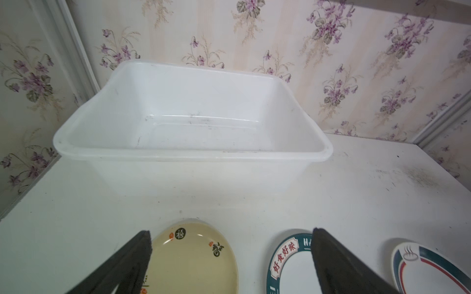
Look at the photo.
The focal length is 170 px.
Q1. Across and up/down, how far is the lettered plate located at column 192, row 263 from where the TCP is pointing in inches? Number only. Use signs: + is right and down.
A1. (-2.5, 7.4)

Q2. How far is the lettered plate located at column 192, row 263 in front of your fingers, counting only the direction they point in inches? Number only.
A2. 3.6

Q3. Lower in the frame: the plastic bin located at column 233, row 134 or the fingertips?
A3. the fingertips

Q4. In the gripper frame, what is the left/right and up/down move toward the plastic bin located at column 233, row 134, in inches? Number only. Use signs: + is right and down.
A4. (0.1, 4.3)

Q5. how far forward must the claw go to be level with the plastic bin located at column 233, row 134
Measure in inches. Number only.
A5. 15.6

